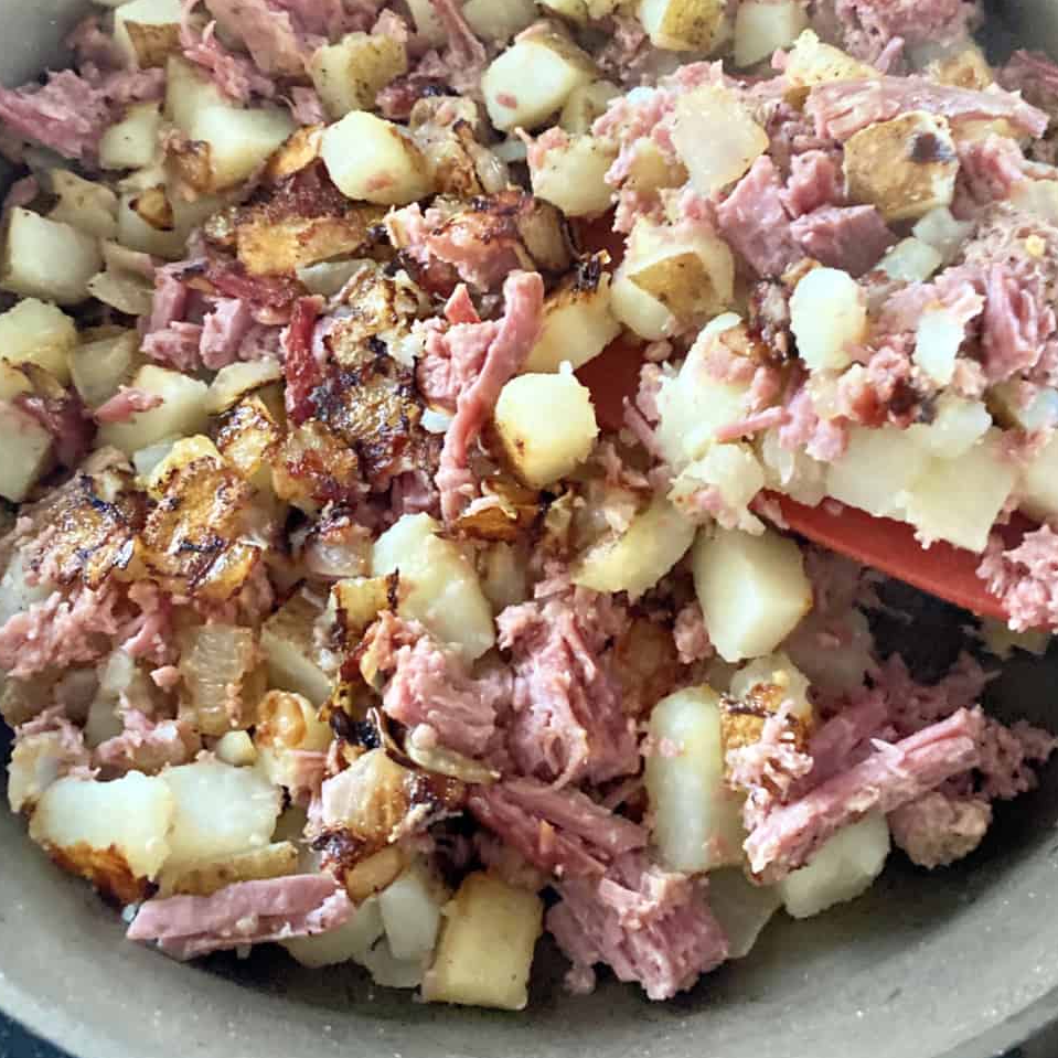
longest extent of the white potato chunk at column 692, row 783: 1.4 inches
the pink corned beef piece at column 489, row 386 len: 2.0 inches
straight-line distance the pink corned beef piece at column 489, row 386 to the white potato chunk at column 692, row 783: 3.5 inches
